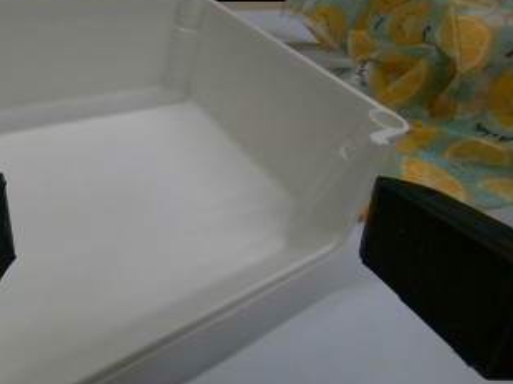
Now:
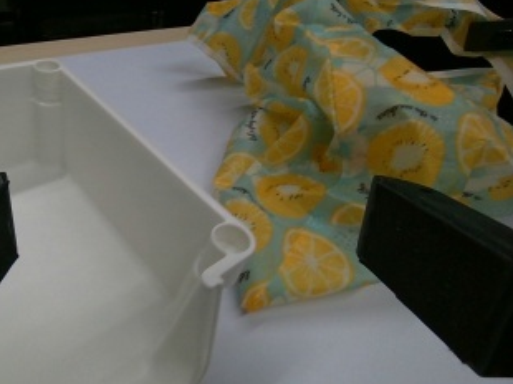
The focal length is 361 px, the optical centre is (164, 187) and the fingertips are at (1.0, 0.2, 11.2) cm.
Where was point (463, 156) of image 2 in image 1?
out of view
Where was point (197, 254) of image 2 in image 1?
[341, 143]
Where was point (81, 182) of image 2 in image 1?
[206, 105]
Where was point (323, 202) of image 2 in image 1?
[437, 137]
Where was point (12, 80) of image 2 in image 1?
[157, 4]
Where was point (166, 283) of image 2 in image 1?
[291, 187]
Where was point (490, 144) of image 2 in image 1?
out of view
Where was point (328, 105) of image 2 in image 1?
[452, 47]
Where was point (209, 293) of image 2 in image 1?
[375, 151]
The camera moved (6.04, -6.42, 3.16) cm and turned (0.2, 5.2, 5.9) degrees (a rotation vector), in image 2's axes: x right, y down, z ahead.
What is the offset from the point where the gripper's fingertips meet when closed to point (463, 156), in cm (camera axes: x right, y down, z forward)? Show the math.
Same point in image 1: out of view, so can't triangulate
Estimated depth ≈ 21.9 cm
Right of the camera ≈ 18.4 cm
Down from the camera ≈ -1.9 cm
From the fingertips = (right, down, depth) − fingertips = (18.4, -1.9, 21.9) − (1.0, 0.2, 11.2) = (17.4, -2.1, 10.7) cm
Between the fingers? no
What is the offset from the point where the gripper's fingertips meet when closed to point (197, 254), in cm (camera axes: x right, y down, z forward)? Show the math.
Same point in image 1: (341, 143)
Lens distortion: small
Corrected for the turn = (341, 143) rotated by (-0.2, -5.2, -5.9) degrees = (297, 130)
Disparity in y = 130 − 254 = -124 px
Pixels from centre = 130 − 187 = -57 px
Depth = (focal length × move down − pixels from centre × move ahead) / disparity = (361 × (-6.42) − (-57) × 3.16) / (-124) = (-2317.62 − (-180.12)) / (-124) = -2137.5 / (-124) = 17.2 cm
Right of the camera = (x − centre x) × depth / focal length = (197 − 164) × 17.2 / 361 = 1.6 cm
Down from the camera = (y − centre y) × depth / focal length = (254 − 187) × 17.2 / 361 = 3.2 cm
From the fingertips = (right, down, depth) − fingertips = (1.6, 3.2, 17.2) − (1.0, 0.2, 11.2) = (0.6, 3.0, 6.0) cm
Between the fingers? no
